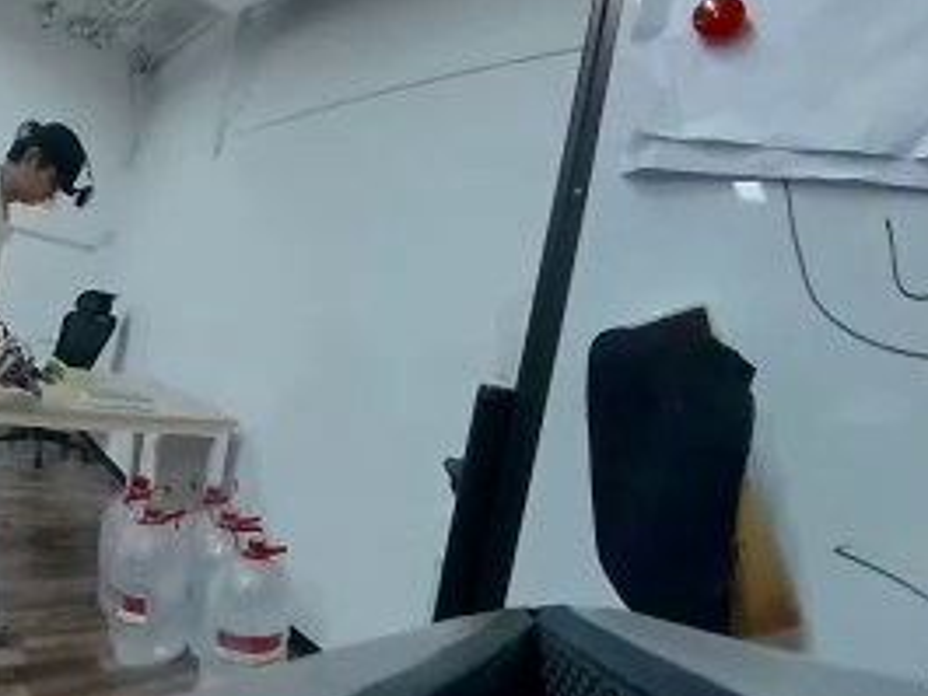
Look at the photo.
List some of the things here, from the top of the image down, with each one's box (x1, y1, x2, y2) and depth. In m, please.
black cloth: [588, 311, 756, 633], 0.197 m
clear plastic water jug: [109, 511, 189, 668], 1.367 m
clear plastic water jug: [200, 535, 291, 682], 1.353 m

